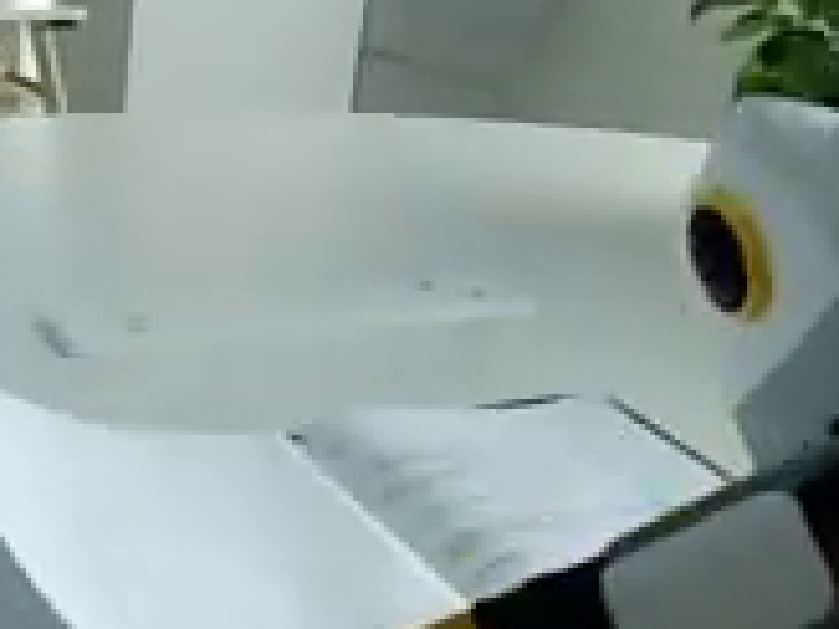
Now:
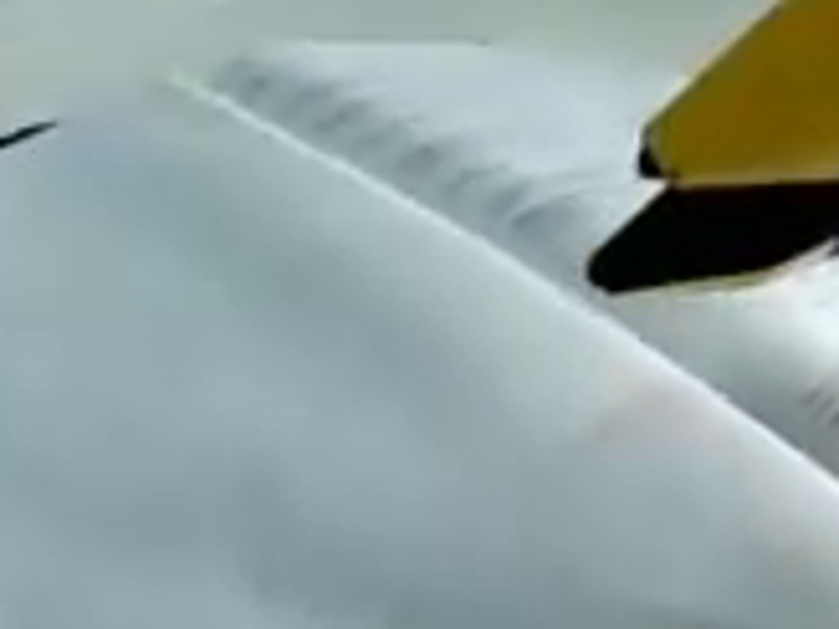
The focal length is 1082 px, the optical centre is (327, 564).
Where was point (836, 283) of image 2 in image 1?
out of view
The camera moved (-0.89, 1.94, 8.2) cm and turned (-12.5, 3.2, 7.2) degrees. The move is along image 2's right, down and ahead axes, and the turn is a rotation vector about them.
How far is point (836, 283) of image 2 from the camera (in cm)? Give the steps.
In image 1: out of view, so can't triangulate
Estimated depth: about 26.4 cm
